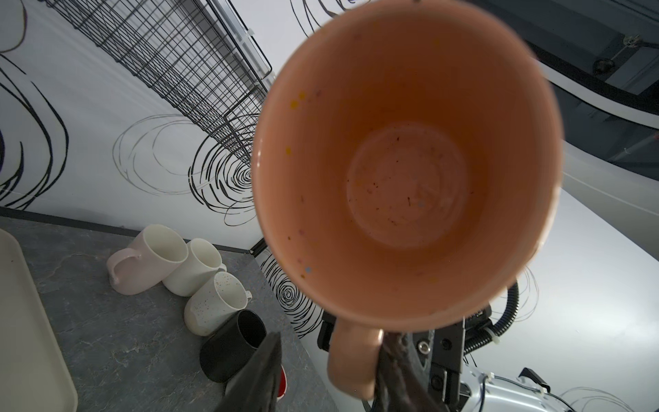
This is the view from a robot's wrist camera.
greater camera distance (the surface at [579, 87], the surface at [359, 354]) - The surface at [579, 87]
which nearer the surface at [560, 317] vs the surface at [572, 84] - The surface at [560, 317]
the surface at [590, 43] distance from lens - 169.6 cm
